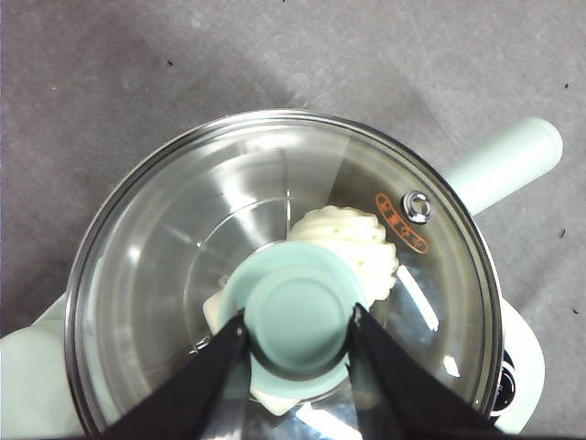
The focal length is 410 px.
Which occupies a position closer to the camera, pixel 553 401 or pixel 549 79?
pixel 553 401

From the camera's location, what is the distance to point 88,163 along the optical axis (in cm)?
30.4

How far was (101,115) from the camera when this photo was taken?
1.014ft

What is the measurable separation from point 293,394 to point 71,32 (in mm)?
324

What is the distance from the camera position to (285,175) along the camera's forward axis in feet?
0.614

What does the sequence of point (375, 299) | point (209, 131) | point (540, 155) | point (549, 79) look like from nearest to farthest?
point (209, 131) → point (375, 299) → point (540, 155) → point (549, 79)

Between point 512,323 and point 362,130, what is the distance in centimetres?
17.6

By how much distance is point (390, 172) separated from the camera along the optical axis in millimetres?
177

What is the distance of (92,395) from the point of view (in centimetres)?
14.6

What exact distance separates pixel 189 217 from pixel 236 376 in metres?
0.102

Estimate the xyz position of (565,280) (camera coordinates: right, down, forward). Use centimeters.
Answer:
(21.1, 4.8, 33.2)

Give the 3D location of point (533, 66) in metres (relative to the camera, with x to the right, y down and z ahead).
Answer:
(0.196, -0.129, 0.351)

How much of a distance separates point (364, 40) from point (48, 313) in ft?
0.970

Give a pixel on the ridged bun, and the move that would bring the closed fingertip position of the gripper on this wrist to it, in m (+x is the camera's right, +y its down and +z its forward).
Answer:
[352,242], offset (0.023, -0.020, 0.068)

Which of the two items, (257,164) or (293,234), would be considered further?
(293,234)

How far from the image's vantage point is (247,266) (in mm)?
124

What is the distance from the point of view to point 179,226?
0.179m

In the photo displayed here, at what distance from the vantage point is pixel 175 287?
7.25 inches
